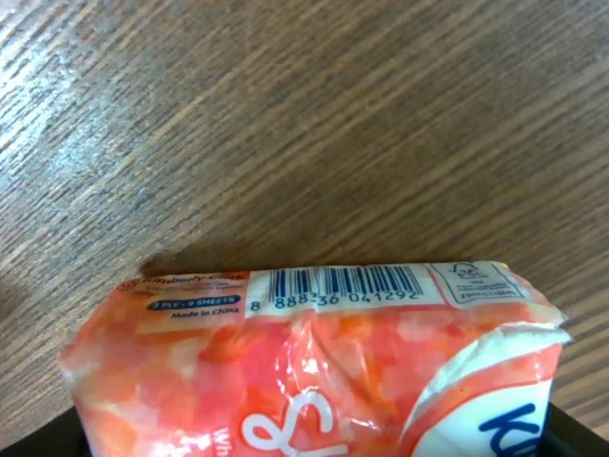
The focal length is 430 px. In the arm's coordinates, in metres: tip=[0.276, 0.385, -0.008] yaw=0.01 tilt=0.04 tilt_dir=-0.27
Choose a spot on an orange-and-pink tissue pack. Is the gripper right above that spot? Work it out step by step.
Orange-and-pink tissue pack: pixel (321, 364)
Going straight down, the gripper lands at: (315, 367)
Offset right in the picture: about 0.000 m
Offset up in the picture: about 0.026 m
Picture right, in the arm's axes = (cos(yaw), sin(yaw)) = (cos(0.01), sin(0.01)) = (1.000, 0.010)
Picture up, in the arm's axes = (-sin(yaw), cos(yaw)) = (-0.010, 1.000)
Move = offset right * picture right + offset up * picture up = 0.000 * (1.000, 0.010) + 0.026 * (-0.010, 1.000) = (0.000, 0.026) m
Goal = tip + move = (0.276, 0.385) + (0.000, 0.026) = (0.276, 0.411) m
Distance to move = sqrt(0.000^2 + 0.026^2) = 0.026 m
Lined up (within 0.02 m)? 0.026 >= 0.02, so no
